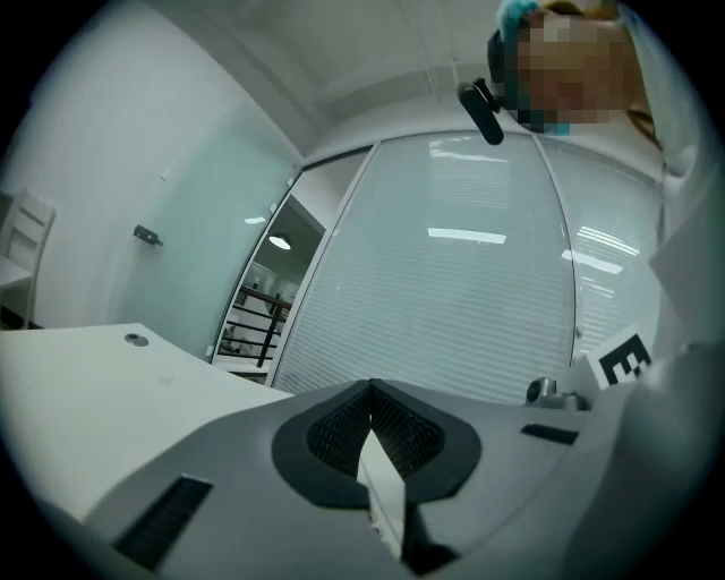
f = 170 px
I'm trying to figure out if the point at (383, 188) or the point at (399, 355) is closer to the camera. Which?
the point at (399, 355)
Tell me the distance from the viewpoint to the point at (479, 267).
500 mm
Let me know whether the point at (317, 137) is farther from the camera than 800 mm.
yes
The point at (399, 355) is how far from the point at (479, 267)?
393 mm
